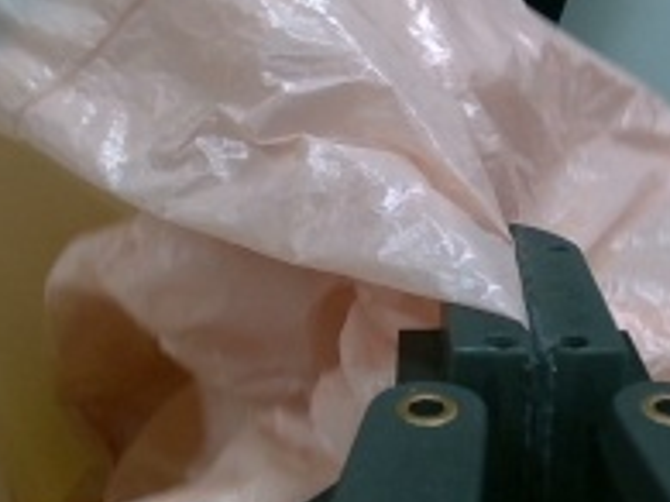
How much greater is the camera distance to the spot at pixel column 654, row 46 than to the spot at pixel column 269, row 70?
59.9 in
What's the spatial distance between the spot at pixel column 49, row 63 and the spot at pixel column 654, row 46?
69.0 in
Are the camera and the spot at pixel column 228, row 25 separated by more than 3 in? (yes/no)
yes
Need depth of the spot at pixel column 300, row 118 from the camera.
4.6 in
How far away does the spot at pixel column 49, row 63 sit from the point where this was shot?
5.6 in
